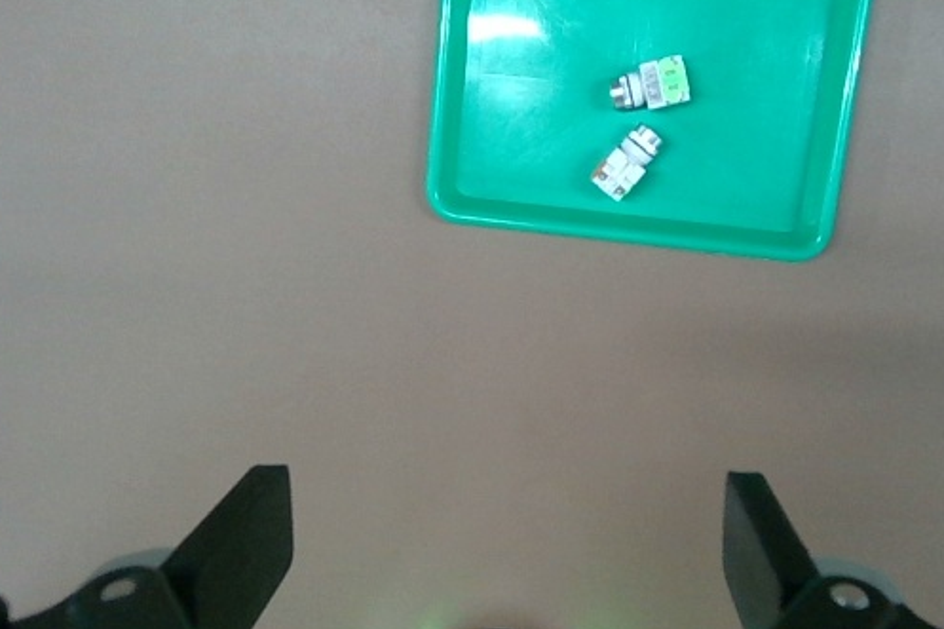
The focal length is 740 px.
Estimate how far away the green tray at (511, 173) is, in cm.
59.5
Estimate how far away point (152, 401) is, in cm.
69.5
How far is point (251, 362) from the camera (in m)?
0.681
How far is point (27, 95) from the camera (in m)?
0.650
